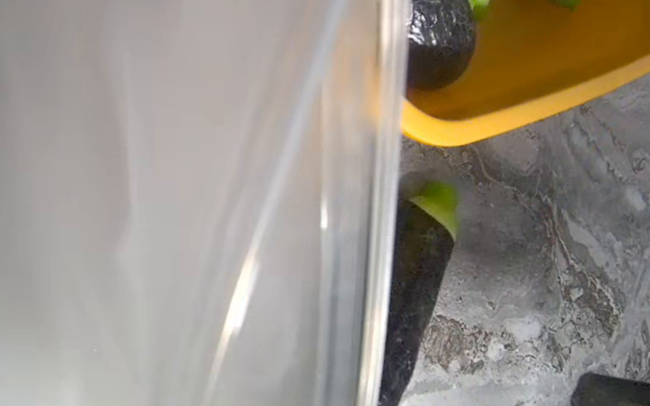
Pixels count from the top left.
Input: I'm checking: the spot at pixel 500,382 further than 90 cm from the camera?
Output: Nope
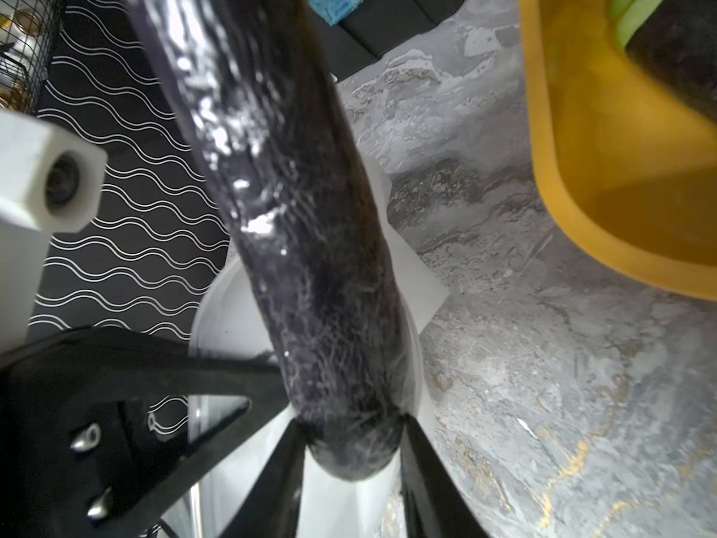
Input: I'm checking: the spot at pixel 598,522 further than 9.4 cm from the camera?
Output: Yep
